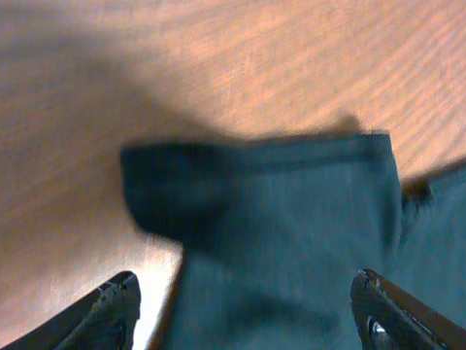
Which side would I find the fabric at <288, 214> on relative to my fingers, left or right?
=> right
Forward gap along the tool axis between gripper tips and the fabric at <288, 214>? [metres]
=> about 0.070 metres
